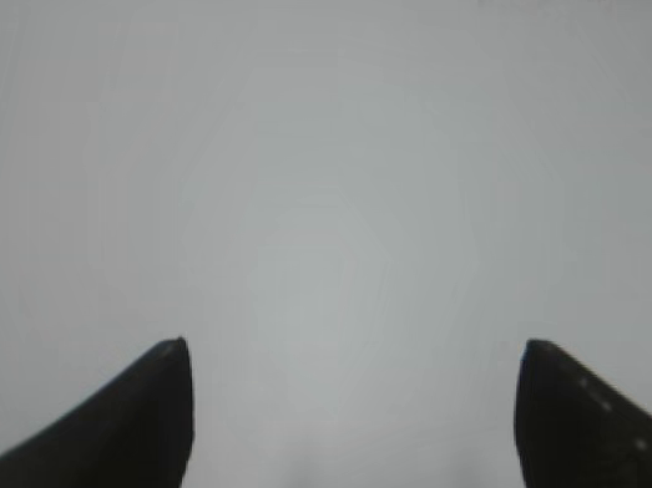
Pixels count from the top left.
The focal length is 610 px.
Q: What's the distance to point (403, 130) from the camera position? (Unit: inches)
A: 13.4 inches
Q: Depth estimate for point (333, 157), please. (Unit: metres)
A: 0.335 metres
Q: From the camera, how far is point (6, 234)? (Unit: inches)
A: 12.8 inches
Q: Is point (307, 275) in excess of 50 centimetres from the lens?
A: nope
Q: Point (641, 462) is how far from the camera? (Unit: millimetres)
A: 77 millimetres
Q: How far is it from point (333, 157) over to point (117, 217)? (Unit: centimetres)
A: 11.9 centimetres
